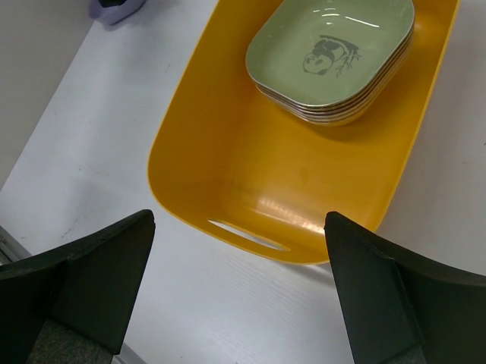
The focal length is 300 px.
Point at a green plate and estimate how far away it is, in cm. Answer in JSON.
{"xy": [317, 52], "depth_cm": 32.6}
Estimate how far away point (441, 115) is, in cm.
28.1
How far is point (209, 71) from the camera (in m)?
0.306
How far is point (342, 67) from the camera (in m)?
0.308
